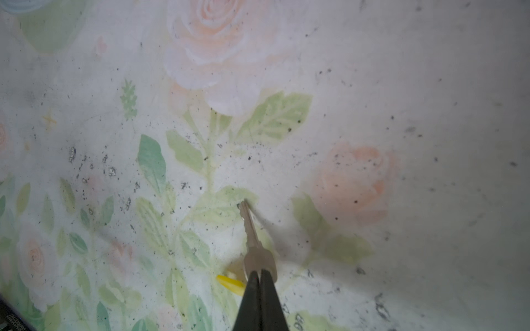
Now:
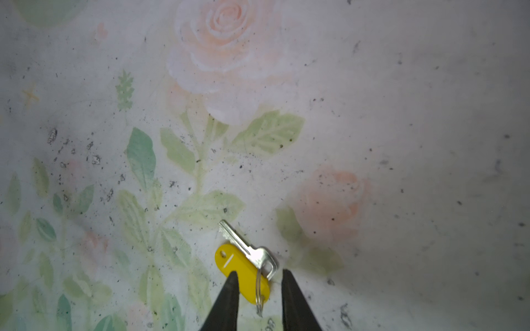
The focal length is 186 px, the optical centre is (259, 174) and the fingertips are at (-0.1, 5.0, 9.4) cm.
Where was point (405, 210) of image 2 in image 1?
[443, 182]
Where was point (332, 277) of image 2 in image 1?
[362, 265]
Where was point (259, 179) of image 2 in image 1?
[270, 169]
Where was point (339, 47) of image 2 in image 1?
[343, 7]
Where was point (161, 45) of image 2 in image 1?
[157, 47]
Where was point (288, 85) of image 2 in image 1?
[290, 62]
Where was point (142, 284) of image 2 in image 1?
[168, 287]
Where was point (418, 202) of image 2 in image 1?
[458, 170]
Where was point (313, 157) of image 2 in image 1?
[326, 136]
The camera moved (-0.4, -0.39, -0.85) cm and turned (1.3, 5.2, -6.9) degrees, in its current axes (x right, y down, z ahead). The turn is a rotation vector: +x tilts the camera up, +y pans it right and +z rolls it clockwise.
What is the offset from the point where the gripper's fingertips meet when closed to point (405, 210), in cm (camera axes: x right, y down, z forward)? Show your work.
In image 1: (443, 182)
Lens distortion: small
Corrected for the turn = (443, 182) rotated by (-1.3, -5.2, 6.9) degrees = (410, 205)
Parallax in x = 410 − 405 = 5 px, too small to triangulate
Estimated depth ≈ 11.2 cm
Right of the camera ≈ 8.8 cm
Down from the camera ≈ 2.0 cm
Offset = (right, down, depth) − fingertips = (8.8, 2.0, 11.2) − (-0.1, 5.0, 9.4) = (8.9, -3.0, 1.8) cm
Would closing now pinch that exact spot? no
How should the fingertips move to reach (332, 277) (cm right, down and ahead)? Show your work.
In image 1: (362, 265)
Lens distortion: small
Corrected for the turn = (362, 265) rotated by (-1.3, -5.2, 6.9) degrees = (331, 277)
Parallax in x = 331 − 332 = -1 px, too small to triangulate
Estimated depth ≈ 12.2 cm
Right of the camera ≈ 4.8 cm
Down from the camera ≈ 6.3 cm
Offset = (right, down, depth) − fingertips = (4.8, 6.3, 12.2) − (-0.1, 5.0, 9.4) = (4.9, 1.3, 2.8) cm
Would closing now pinch that exact spot? no
